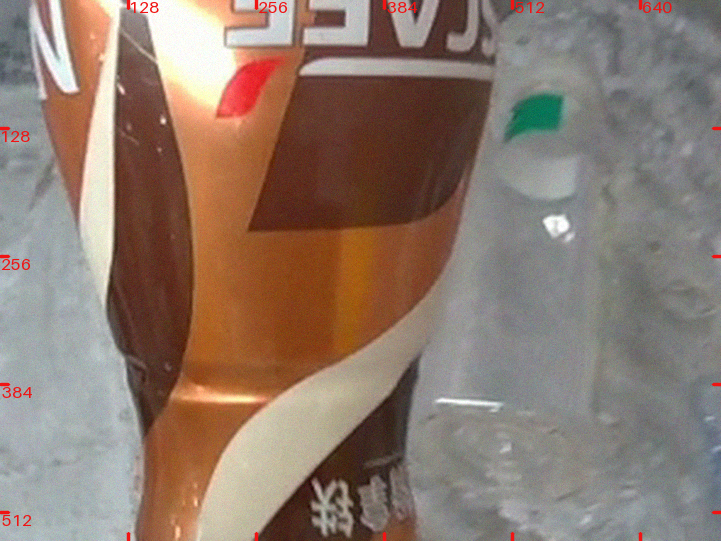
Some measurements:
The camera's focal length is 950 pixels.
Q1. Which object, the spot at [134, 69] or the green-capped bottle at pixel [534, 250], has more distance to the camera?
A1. the green-capped bottle at pixel [534, 250]

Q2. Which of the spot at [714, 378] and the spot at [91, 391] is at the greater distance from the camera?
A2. the spot at [91, 391]

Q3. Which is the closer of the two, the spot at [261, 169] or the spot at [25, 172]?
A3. the spot at [261, 169]

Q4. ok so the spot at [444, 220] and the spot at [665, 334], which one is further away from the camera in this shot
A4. the spot at [665, 334]

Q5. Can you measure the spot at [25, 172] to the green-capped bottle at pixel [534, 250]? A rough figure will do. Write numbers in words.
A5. three hundred seven millimetres

